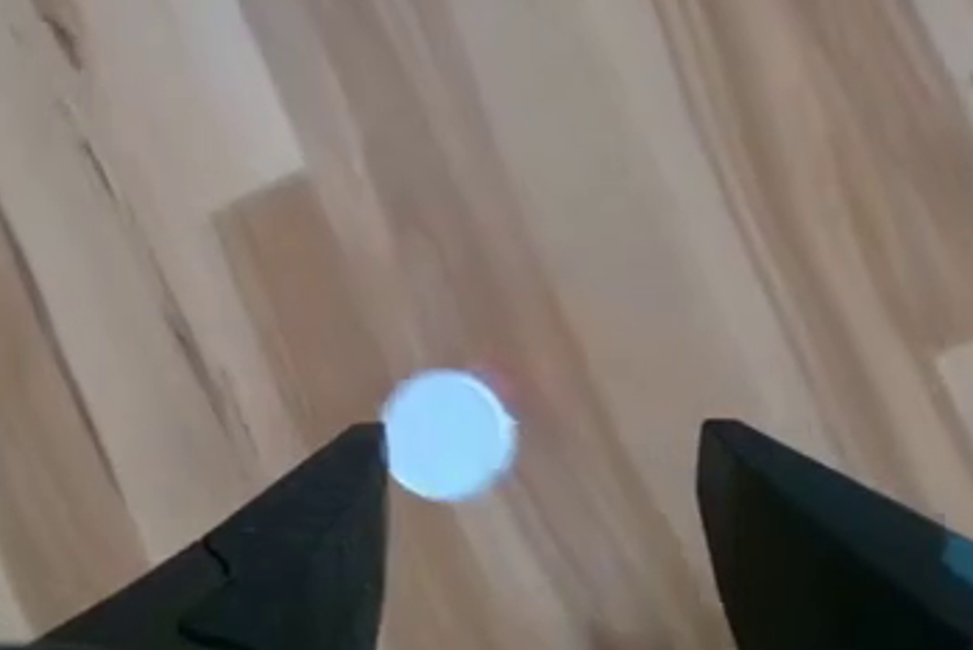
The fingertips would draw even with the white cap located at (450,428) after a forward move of 2.7 inches.
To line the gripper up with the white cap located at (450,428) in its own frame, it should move 0.6 inches left and 1.3 inches down.
